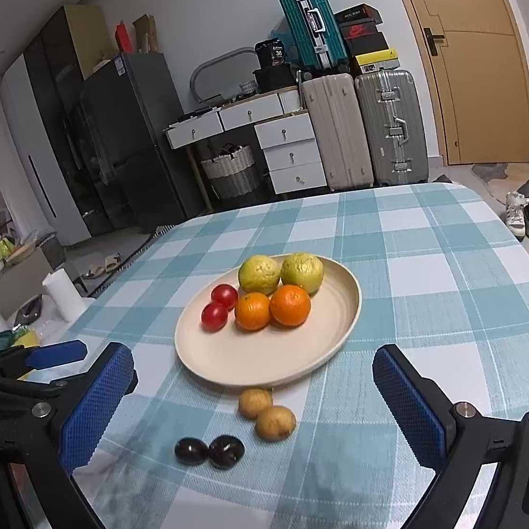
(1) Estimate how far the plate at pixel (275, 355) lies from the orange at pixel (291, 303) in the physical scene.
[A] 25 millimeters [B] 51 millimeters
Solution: [B] 51 millimeters
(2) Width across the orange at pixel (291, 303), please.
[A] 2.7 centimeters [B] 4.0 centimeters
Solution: [B] 4.0 centimeters
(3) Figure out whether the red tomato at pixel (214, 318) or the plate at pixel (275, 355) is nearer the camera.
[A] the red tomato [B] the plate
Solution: [B] the plate
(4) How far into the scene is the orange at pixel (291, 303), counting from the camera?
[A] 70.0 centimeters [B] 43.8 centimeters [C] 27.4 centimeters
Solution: [C] 27.4 centimeters
